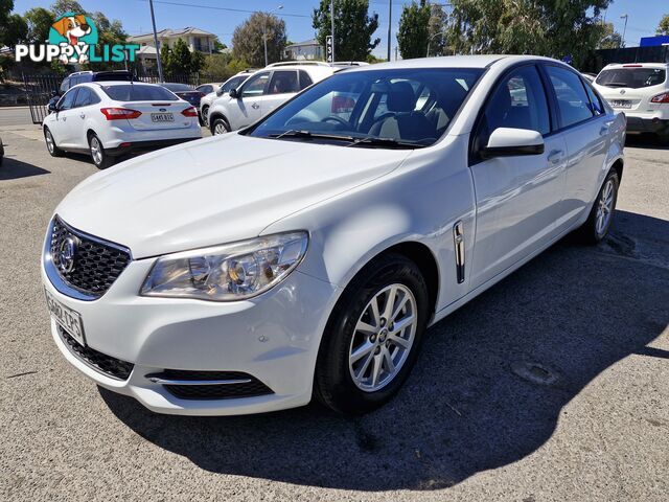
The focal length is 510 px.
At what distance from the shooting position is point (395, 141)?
2840 mm

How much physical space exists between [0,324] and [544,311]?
3.64 m

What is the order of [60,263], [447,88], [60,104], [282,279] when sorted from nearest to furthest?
[282,279], [60,263], [447,88], [60,104]

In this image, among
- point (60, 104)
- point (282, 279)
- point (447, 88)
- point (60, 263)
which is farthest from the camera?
point (60, 104)

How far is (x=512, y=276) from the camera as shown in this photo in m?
4.10

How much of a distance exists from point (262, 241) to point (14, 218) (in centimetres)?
531

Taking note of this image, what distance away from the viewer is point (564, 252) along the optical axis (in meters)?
4.66

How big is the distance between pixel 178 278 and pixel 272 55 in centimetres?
6870

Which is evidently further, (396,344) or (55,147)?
(55,147)

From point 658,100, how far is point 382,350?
1161 centimetres

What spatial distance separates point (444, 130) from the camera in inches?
110

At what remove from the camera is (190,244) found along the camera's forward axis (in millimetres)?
1957

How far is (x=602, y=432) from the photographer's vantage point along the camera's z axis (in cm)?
234

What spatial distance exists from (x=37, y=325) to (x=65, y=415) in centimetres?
112

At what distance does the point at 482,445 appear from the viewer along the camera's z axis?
228 cm

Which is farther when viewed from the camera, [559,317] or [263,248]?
[559,317]

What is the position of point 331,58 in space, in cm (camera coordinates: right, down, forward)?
(-15, -1130, 3003)

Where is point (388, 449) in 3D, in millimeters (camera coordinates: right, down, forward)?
(236, 869, 2248)

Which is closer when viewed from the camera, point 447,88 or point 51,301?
point 51,301

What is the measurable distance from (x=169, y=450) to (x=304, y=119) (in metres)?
2.21

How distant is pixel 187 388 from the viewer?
205 centimetres

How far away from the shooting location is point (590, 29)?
21.5m

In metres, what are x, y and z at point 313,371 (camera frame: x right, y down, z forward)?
(-0.09, 0.49, 2.09)
